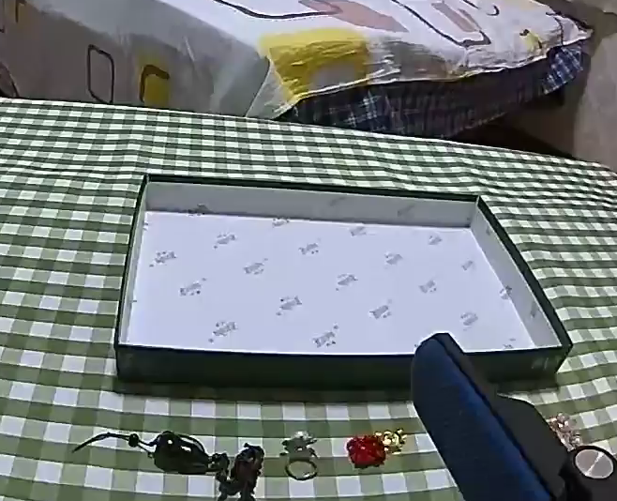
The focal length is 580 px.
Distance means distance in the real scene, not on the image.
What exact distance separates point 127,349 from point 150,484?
0.085 meters

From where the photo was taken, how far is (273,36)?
0.790 m

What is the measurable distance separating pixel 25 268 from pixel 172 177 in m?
0.157

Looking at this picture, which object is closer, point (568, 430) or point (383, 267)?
point (568, 430)

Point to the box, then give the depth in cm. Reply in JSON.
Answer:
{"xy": [339, 359], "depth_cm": 36.8}

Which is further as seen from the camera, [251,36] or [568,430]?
[251,36]

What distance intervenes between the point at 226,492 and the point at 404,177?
1.537 ft

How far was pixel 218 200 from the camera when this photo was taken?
524 millimetres

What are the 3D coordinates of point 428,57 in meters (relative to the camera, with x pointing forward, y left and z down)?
(1.051, -0.242, -0.356)

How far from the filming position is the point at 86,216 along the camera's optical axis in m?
0.495

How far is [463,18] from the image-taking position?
133.1cm

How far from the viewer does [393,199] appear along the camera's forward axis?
55.8 centimetres

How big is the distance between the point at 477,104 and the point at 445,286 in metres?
0.936

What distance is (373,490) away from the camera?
0.332 m

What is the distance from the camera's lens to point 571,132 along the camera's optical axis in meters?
1.891

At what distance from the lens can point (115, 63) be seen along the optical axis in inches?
38.08

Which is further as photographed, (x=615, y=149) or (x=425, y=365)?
(x=615, y=149)

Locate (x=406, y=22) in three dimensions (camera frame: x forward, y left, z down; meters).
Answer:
(1.108, -0.215, -0.451)
